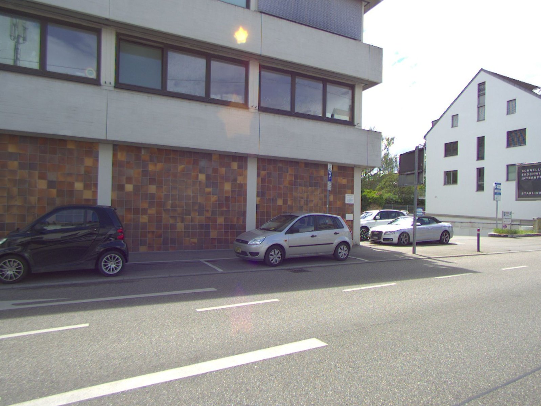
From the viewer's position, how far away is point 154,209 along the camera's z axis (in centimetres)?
1129

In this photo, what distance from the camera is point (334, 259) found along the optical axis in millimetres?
10086

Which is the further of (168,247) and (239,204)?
(239,204)

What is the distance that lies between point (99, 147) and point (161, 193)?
242 cm

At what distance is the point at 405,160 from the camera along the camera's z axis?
1375 cm

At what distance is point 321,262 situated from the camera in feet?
31.8

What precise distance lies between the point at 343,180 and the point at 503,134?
29.1 metres

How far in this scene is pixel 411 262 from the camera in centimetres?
1012

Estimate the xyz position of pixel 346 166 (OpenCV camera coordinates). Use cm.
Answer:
(339, -158, 1518)

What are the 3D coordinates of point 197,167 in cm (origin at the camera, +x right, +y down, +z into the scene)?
(-267, -123, 1194)

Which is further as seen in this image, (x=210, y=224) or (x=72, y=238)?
(x=210, y=224)

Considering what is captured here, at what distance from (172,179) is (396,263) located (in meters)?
7.67

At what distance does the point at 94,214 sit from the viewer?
7.16 metres

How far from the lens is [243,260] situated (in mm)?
9436

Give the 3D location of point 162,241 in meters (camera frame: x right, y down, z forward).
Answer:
(-3.79, 1.30, 11.44)

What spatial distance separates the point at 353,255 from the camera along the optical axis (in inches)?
433

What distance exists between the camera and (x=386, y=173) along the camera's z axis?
63.4 metres

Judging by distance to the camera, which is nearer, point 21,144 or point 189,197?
point 21,144

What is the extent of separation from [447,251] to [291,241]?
6615 mm

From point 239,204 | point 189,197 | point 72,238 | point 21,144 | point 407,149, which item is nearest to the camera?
point 72,238

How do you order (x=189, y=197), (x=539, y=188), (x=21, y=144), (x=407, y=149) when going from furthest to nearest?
(x=539, y=188)
(x=407, y=149)
(x=189, y=197)
(x=21, y=144)

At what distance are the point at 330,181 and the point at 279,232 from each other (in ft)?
20.1

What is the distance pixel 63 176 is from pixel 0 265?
4.37 meters
